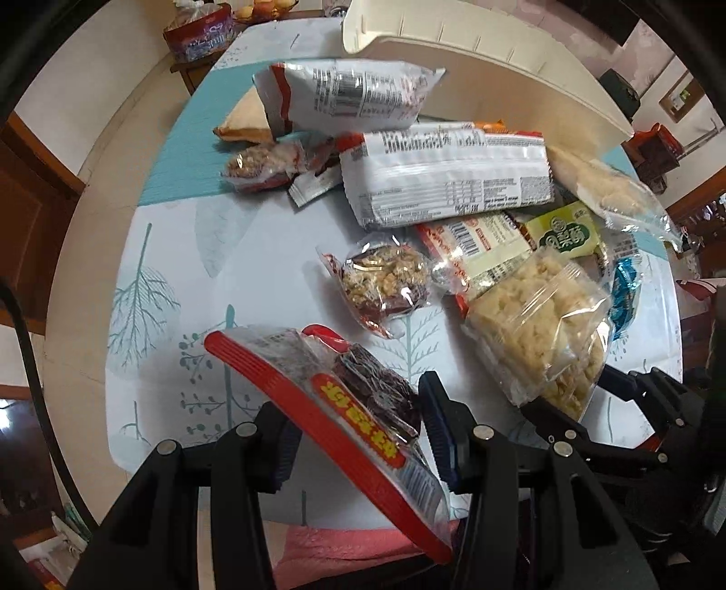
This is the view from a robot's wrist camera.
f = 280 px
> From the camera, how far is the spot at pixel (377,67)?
It's 5.2 inches away.
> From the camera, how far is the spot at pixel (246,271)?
7.5 inches or so.
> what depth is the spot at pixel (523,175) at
It's 7.2 inches away.
